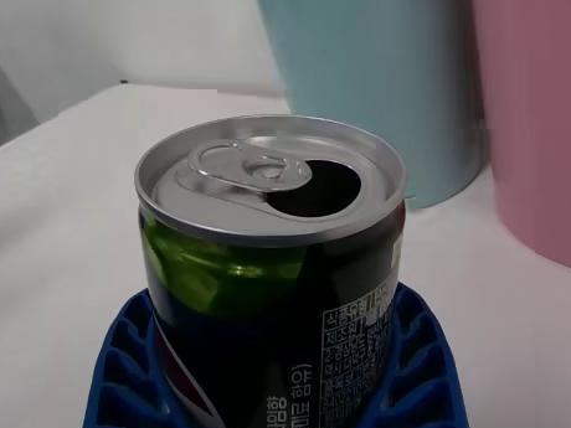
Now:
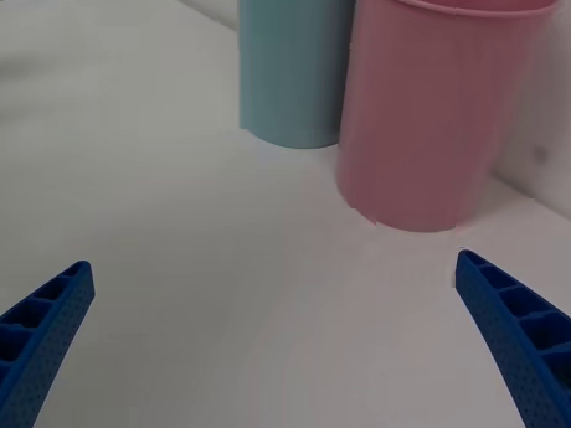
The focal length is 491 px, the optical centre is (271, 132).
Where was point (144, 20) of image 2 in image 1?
[143, 119]
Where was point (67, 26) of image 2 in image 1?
[54, 159]
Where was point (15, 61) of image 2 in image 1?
out of view
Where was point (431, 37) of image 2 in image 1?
out of view
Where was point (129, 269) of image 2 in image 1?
out of view
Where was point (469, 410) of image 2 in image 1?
out of view
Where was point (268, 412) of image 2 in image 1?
out of view
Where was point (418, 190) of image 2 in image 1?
out of view
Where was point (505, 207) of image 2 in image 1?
out of view
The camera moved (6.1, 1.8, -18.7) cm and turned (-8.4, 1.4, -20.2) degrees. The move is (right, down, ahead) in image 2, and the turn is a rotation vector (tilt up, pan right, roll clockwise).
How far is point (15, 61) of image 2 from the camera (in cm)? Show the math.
In image 1: out of view, so can't triangulate
Estimated depth ≈ 71.0 cm
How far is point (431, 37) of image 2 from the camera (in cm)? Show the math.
In image 1: out of view, so can't triangulate
Estimated depth ≈ 35.3 cm
